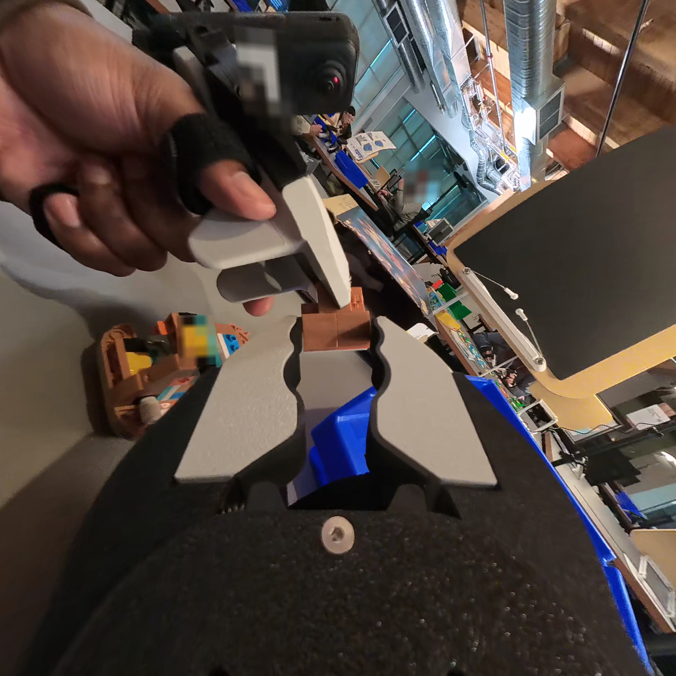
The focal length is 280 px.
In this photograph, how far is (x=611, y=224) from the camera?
18.20 inches

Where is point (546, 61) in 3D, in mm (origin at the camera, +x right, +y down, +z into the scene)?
(2130, -2828, 2900)

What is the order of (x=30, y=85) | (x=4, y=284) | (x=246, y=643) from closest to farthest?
1. (x=246, y=643)
2. (x=30, y=85)
3. (x=4, y=284)

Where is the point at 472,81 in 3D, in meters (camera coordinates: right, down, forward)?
(2.351, -4.495, 4.964)

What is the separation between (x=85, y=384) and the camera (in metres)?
0.142

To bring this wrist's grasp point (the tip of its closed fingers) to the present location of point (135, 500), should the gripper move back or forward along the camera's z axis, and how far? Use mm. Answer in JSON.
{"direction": "back", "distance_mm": 87}

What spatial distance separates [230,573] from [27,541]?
4.61 inches

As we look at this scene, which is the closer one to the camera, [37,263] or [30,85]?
[30,85]

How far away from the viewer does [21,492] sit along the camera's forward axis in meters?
0.108

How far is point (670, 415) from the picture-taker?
3.503 metres

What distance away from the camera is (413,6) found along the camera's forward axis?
170.76 inches

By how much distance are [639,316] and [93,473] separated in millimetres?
636

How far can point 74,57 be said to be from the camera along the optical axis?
10.5 centimetres

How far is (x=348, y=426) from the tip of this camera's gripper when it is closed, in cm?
8.3

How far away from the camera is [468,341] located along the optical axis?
6.635ft

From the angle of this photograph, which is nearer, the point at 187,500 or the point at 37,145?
the point at 187,500

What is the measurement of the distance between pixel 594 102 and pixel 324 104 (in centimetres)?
534.2

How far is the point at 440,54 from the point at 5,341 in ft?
23.193

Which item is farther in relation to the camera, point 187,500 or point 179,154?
point 179,154

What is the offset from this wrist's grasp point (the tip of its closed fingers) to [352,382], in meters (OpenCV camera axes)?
(0.017, 0.060, 0.184)

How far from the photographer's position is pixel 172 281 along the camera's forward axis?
0.221 metres

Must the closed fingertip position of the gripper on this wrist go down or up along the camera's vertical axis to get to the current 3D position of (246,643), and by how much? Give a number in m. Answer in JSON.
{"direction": "down", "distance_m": 0.050}

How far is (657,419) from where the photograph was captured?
341.9 cm

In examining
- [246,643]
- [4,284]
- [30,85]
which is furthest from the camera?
[4,284]

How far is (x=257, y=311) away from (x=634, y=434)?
173.0 centimetres

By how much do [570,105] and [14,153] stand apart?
557.7 cm

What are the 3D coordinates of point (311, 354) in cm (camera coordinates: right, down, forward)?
(-2.8, 1.7, 30.2)
